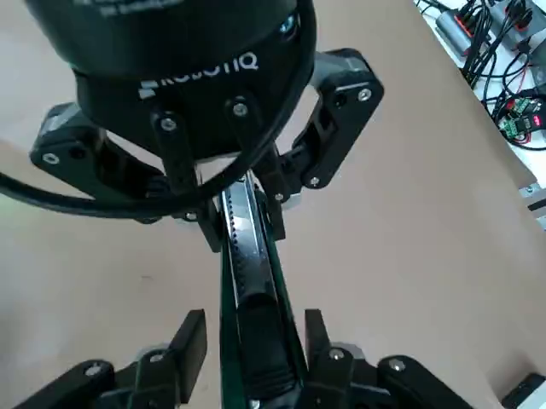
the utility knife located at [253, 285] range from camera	5 inches
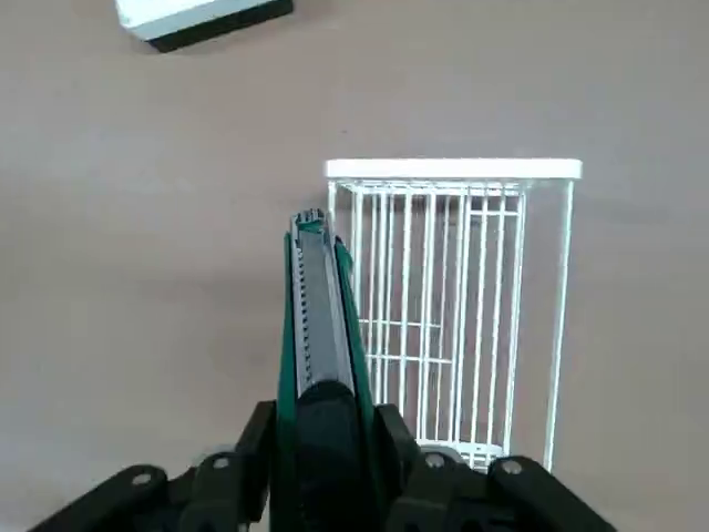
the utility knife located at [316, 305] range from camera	6 inches
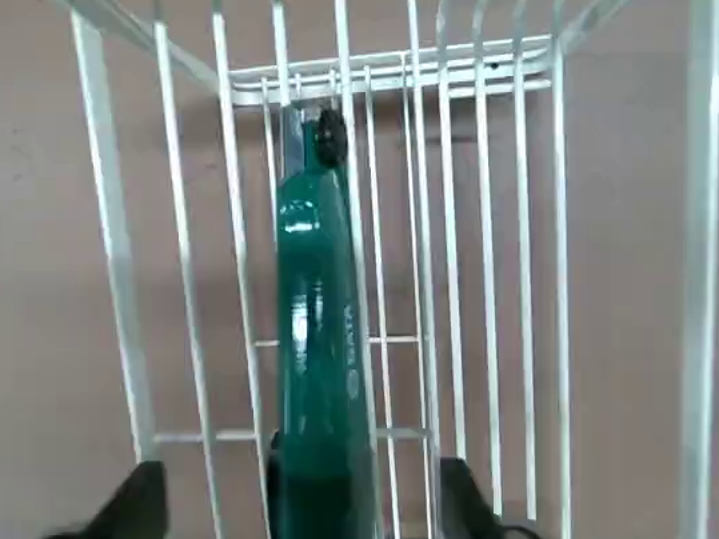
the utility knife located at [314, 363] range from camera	6 inches
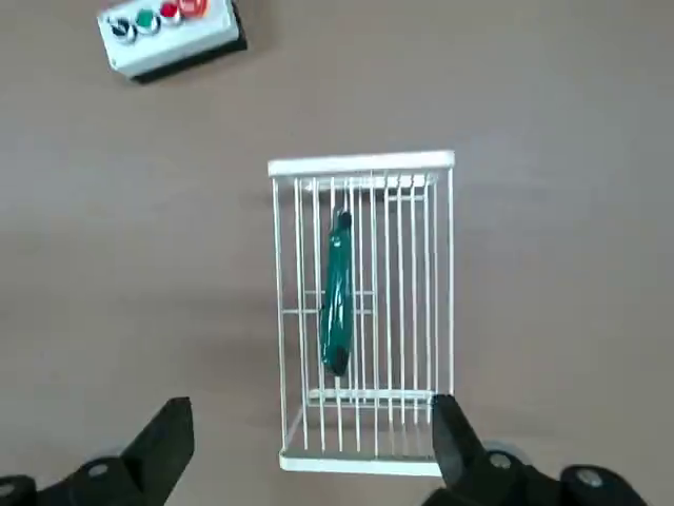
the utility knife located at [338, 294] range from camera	17 inches
